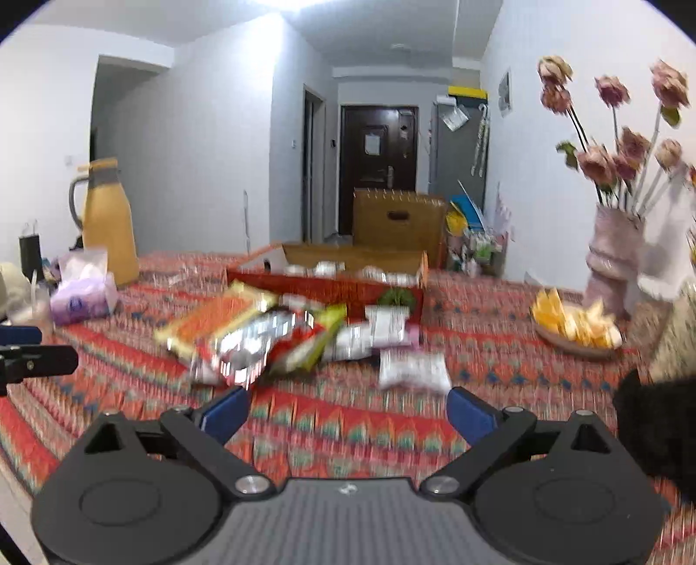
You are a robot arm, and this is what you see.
The surface at (602, 337) sits 14.9 inches from the camera.
The distance between the lens and the surface at (293, 120) is 116.8 inches.
The estimated depth of the surface at (523, 304) from the camera is 23.3 inches.
The surface at (433, 335) and the surface at (409, 101) are 188.5 inches apart.
The distance between the camera and the surface at (104, 431) comes out to 2.6 inches.
Given the surface at (409, 101) and the surface at (433, 335), the farther one from the lens is the surface at (409, 101).
Along the camera's viewing axis, the surface at (488, 128) is 97.9 inches out.
distance from the surface at (104, 431) to the surface at (523, 304) is roughly 26.6 inches
